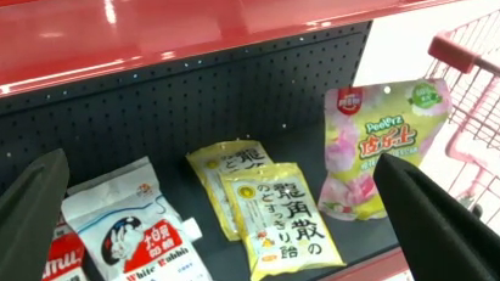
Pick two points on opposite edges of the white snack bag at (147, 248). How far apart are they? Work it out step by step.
Real span ≈ 11.9 cm
Endpoints: (101, 272), (183, 231)
Apparent span = √((183 - 101)² + (272 - 231)²) = 92 px
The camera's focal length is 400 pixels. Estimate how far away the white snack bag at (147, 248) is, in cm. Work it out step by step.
Depth = focal length × real span / apparent span = 400 × 11.9 / 92 = 51.7 cm
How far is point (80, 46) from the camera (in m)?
0.181
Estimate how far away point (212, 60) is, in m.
0.591
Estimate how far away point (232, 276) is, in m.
0.535
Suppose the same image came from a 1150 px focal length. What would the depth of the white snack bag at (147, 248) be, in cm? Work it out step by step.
Depth = focal length × real span / apparent span = 1150 × 11.9 / 92 = 148.8 cm
